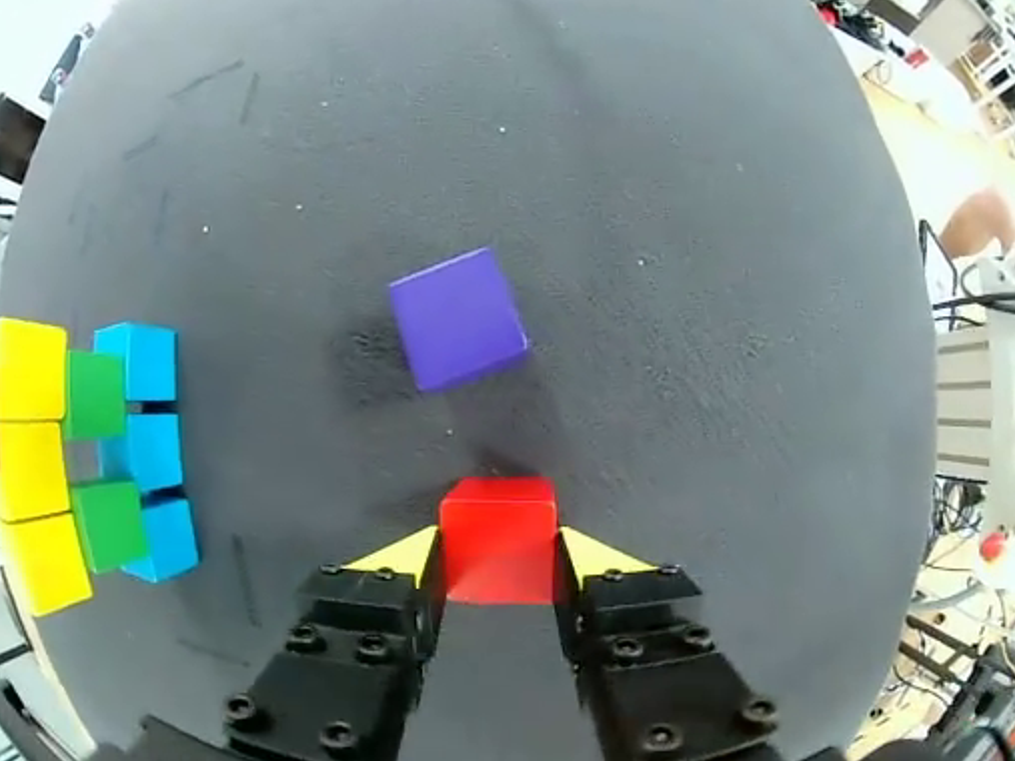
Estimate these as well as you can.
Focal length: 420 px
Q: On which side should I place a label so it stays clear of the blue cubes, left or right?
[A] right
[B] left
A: [A] right
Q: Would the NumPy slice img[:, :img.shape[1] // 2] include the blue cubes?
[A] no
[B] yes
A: [B] yes
